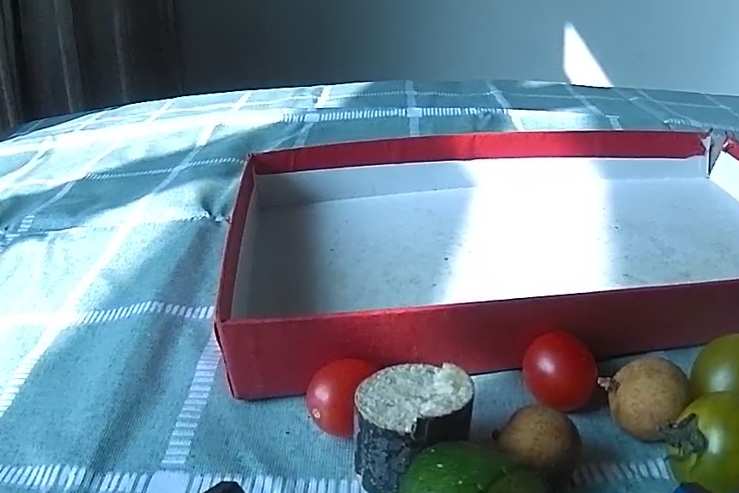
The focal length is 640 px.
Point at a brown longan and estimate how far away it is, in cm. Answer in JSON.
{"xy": [540, 438], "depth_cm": 18.2}
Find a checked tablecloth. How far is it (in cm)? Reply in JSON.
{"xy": [53, 321], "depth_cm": 25.7}
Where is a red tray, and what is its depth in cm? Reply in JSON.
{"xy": [567, 319], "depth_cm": 22.6}
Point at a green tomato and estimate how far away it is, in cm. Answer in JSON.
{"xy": [721, 446], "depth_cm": 17.1}
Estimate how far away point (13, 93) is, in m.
0.792
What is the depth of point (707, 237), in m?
0.344
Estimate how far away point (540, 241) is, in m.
0.328
